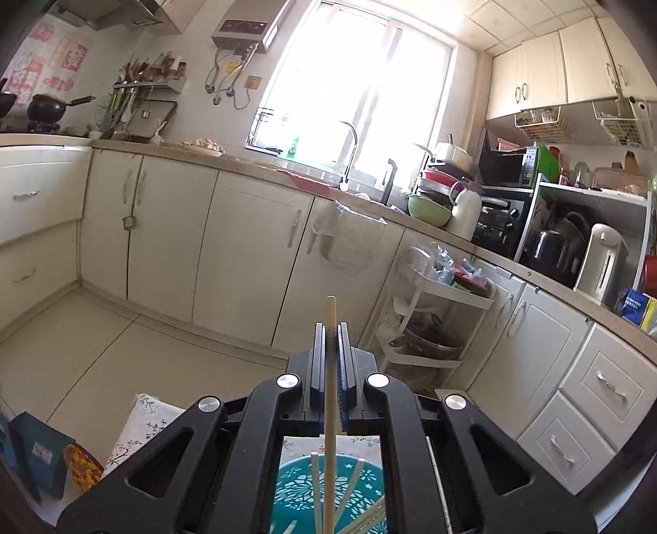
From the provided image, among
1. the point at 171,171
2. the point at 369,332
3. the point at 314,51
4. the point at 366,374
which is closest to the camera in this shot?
the point at 366,374

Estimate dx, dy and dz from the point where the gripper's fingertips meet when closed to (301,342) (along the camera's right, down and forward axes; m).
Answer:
(-0.109, 0.290, 0.923)

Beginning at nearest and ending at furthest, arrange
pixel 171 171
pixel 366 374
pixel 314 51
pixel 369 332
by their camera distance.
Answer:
pixel 366 374, pixel 171 171, pixel 369 332, pixel 314 51

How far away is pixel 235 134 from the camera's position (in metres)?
1.240

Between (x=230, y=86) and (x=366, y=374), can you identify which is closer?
(x=366, y=374)

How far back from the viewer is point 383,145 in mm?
1427

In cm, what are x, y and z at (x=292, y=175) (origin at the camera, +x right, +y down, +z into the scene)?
(-12.4, -32.4, 85.1)

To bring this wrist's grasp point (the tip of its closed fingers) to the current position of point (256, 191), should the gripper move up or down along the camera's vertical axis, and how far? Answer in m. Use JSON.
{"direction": "up", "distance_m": 0.306}

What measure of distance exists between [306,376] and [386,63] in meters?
1.875

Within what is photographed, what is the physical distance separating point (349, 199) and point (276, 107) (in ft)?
2.886

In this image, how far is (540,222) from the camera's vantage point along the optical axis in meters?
0.863

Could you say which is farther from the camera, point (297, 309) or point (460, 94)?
point (460, 94)

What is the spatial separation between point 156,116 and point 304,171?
3.229 ft

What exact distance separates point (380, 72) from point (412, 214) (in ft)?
3.497

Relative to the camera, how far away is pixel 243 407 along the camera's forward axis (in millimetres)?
74

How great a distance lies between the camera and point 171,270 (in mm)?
898

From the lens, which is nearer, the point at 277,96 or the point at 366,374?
the point at 366,374

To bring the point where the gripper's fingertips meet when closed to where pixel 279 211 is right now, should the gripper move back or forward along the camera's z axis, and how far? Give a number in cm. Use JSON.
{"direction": "forward", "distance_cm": 75.2}

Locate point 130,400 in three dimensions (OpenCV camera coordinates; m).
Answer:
(-0.655, 0.445, 0.562)

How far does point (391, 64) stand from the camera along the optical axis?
125.9 cm

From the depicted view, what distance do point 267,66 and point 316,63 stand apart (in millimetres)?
316

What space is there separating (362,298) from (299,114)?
111.3cm

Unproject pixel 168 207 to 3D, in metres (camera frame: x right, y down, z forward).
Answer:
(-0.612, -0.231, 0.822)

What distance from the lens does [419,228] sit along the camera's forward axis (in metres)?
0.948

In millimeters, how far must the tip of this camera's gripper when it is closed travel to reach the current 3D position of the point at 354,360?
39

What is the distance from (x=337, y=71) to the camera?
4.094ft

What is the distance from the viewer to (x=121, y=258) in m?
0.849
